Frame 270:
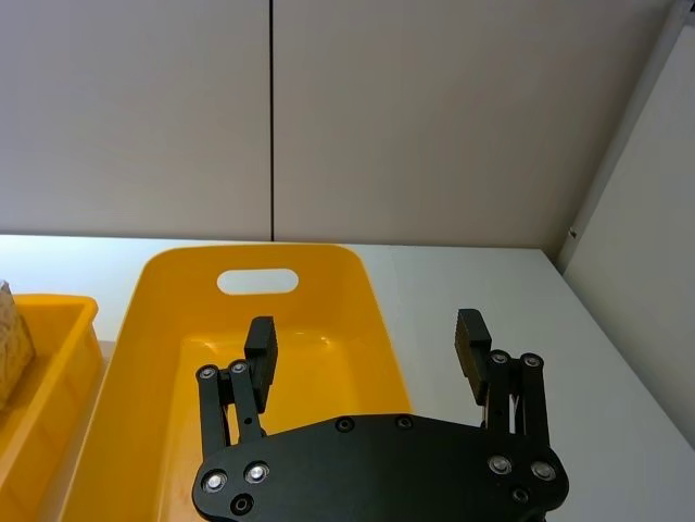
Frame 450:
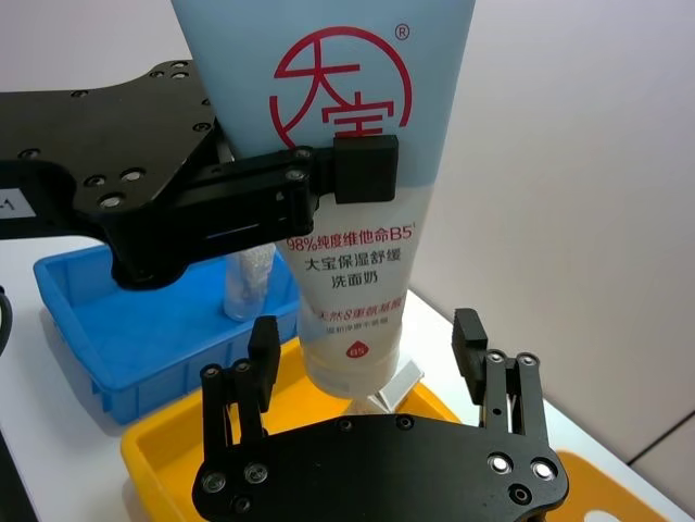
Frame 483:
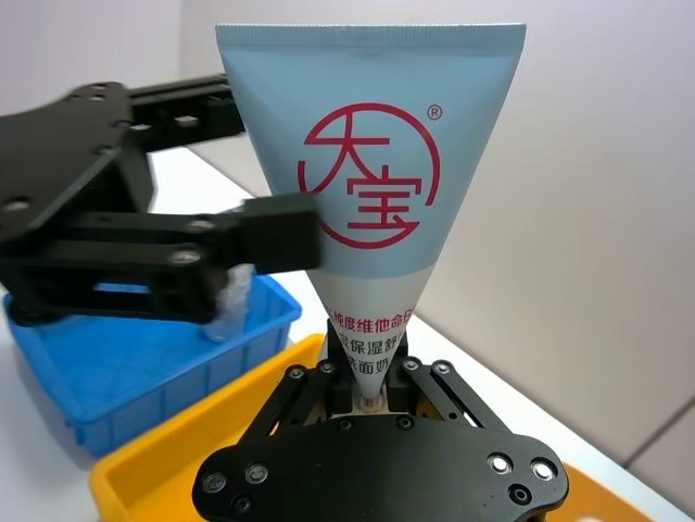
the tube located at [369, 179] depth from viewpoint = 105 mm
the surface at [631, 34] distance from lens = 358 mm
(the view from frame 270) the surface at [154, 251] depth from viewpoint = 574 mm
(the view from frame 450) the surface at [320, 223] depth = 128 mm
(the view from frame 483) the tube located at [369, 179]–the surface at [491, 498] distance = 81 mm
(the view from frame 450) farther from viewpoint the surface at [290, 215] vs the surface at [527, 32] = The surface at [527, 32]
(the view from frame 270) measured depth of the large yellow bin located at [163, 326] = 408 mm
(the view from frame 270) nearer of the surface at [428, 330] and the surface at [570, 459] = The surface at [570, 459]
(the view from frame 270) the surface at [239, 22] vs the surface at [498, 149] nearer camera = The surface at [239, 22]
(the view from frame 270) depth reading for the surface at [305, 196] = 593 mm
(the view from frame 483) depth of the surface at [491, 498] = 100 mm
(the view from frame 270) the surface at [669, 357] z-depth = 473 mm
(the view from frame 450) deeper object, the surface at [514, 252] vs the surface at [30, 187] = The surface at [514, 252]
